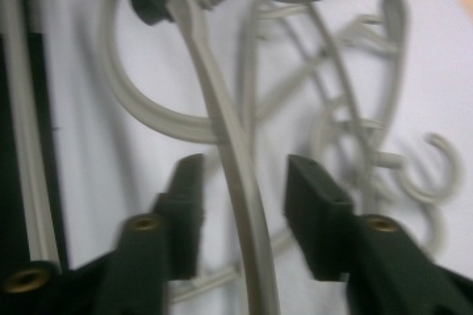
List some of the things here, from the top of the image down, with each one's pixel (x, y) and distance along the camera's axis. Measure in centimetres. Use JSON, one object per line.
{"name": "curved beige plastic hook", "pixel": [397, 163], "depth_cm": 23.4}
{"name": "curved beige plastic hook", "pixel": [434, 242], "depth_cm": 23.4}

